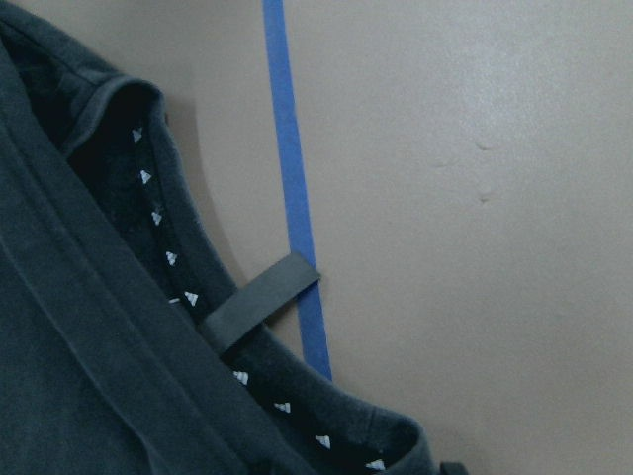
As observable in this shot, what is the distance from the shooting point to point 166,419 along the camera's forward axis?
15.2cm

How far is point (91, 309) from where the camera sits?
0.527 feet

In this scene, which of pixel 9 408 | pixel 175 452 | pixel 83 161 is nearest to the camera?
pixel 175 452

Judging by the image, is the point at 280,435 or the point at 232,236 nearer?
the point at 280,435

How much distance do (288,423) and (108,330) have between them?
0.07 metres

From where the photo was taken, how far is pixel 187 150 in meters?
0.21

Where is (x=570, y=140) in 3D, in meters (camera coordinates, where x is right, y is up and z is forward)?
(0.099, 0.038, 0.179)

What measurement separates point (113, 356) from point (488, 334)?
0.437 ft

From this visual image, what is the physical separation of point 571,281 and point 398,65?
112mm

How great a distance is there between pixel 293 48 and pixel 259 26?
0.02 metres

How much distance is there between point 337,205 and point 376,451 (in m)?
0.09

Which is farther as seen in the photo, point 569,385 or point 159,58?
point 159,58

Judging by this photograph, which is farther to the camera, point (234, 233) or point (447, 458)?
point (234, 233)

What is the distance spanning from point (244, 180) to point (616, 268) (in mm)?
149

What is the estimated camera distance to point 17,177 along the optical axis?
0.17 meters

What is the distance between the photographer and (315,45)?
0.21 m

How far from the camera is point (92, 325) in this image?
0.16 m

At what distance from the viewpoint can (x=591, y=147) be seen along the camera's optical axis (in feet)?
0.58

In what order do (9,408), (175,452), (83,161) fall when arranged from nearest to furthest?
(175,452) → (9,408) → (83,161)

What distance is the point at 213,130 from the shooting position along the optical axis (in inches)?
8.21

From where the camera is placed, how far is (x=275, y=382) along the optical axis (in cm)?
17.0

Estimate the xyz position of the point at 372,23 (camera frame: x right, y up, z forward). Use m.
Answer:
(0.025, 0.096, 0.206)

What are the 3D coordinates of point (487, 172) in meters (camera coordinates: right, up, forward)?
(0.067, 0.025, 0.182)
